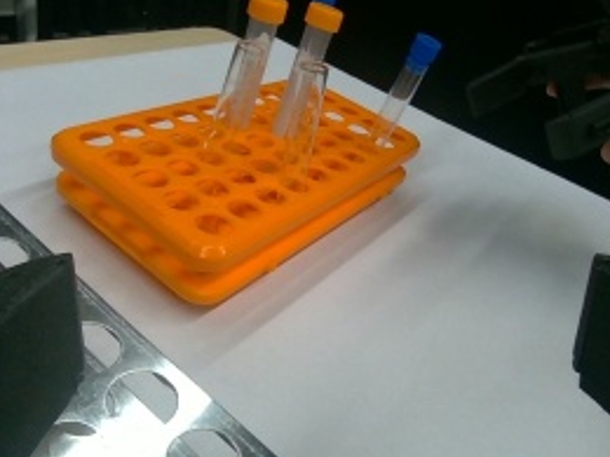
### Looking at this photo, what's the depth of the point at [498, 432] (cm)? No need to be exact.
It's roughly 25 cm from the lens.

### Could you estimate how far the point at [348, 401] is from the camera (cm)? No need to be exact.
24 cm, roughly.

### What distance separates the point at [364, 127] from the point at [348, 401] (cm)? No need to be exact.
About 22 cm.

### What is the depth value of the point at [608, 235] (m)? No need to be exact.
It's about 0.47 m away.

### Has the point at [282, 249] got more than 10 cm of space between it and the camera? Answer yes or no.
Yes

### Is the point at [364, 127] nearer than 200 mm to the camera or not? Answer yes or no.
No

